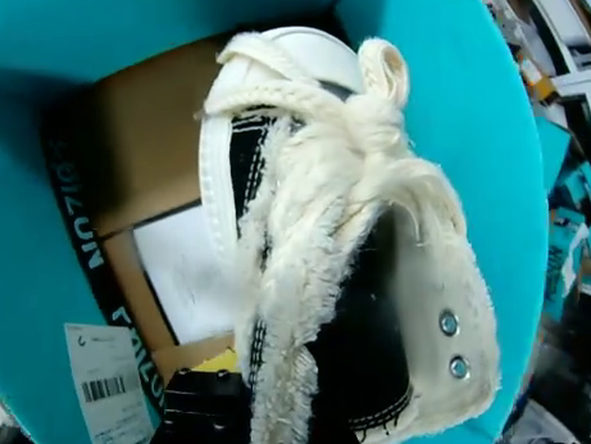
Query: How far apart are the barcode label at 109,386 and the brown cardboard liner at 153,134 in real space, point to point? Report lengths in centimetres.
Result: 19.7
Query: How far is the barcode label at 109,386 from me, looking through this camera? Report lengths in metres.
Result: 0.129
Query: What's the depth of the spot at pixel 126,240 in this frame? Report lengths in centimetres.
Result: 19.4
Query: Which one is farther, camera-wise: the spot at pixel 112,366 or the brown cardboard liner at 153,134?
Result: brown cardboard liner at 153,134
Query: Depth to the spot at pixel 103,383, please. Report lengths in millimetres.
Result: 124
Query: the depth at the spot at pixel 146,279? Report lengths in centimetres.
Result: 20.1
